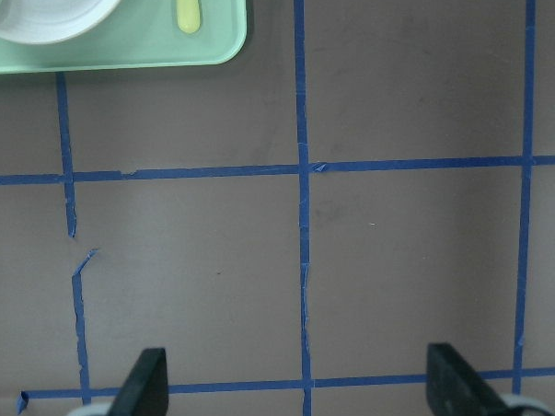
How far should I advance the hand so its fingertips are level with the plate at (40, 11)? Tell me briefly. -> Still 28.0 cm.
Relative to the hand, does the plate at (40, 11) fall on the left or right? Answer in a sentence. -> It's left for the plate at (40, 11).
how far up or down should you move the gripper, in its own frame, to line up on the plate at (40, 11)? Tell me briefly. -> Around 21.7 cm up, I think.
